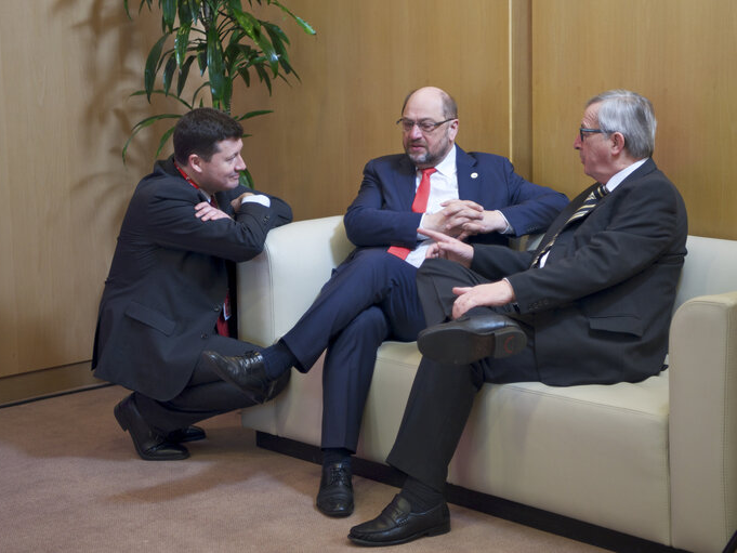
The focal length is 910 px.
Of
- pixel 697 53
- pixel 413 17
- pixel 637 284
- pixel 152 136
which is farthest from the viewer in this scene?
pixel 152 136

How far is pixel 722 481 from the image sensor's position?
203 centimetres

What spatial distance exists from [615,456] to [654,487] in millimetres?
112

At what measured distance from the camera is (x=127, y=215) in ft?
10.2

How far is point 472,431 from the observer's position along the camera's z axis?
8.27ft

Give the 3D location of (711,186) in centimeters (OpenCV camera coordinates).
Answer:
(107, -28, 287)

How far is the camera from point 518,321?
2.50 metres

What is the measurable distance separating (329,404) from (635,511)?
0.95 m

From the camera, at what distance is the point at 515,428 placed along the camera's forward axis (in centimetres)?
240

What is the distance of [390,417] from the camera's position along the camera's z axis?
2745 millimetres

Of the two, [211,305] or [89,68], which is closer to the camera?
[211,305]

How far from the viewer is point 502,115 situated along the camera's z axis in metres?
3.40

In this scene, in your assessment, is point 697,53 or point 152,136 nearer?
point 697,53

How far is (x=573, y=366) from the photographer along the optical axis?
238 cm

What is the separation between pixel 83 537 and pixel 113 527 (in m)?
0.09

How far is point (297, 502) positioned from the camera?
8.90 ft

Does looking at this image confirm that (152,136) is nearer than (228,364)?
No

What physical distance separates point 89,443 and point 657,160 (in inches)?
87.9

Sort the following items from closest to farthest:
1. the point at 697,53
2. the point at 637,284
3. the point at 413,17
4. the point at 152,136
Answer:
1. the point at 637,284
2. the point at 697,53
3. the point at 413,17
4. the point at 152,136

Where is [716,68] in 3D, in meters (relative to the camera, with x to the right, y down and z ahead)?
(1.06, -0.63, 2.80)

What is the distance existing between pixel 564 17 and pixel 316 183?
1.48m

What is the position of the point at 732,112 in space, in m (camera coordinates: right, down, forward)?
(1.10, -0.50, 2.78)

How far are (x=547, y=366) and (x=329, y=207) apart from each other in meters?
1.99
